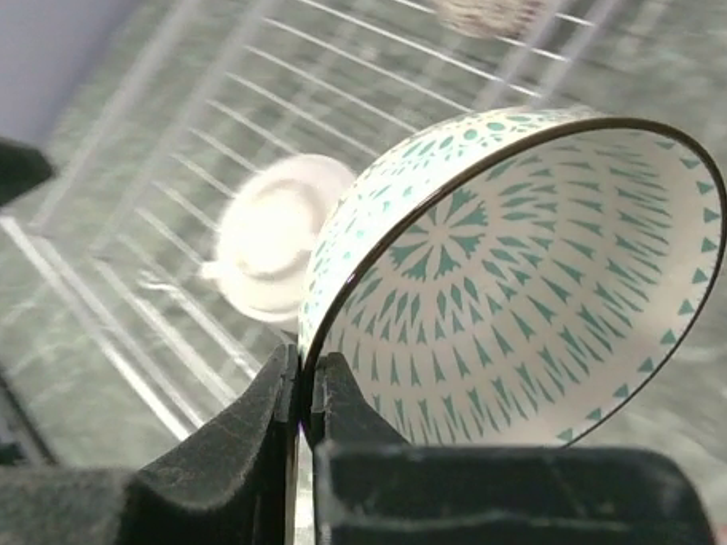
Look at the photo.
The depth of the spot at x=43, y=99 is 27.4 in.
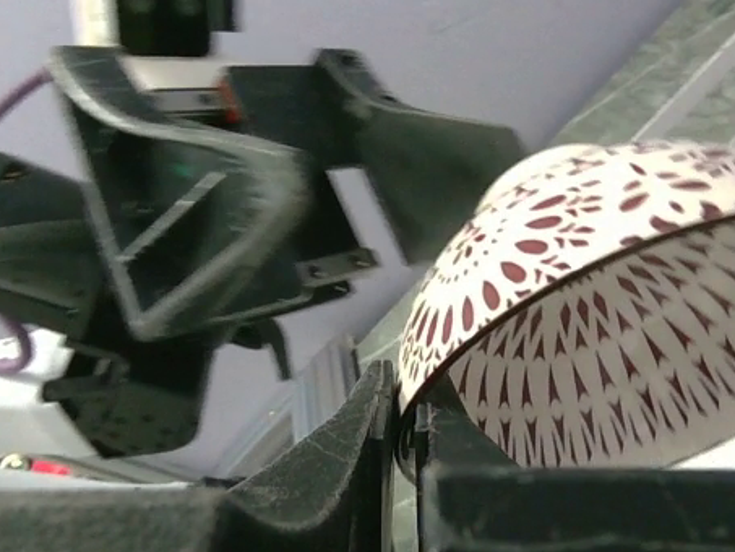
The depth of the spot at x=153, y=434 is 13.5 in.
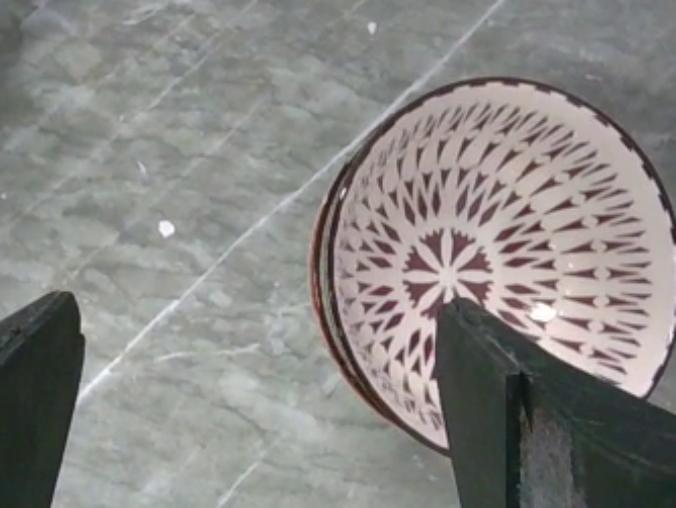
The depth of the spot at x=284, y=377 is 13.9 in.
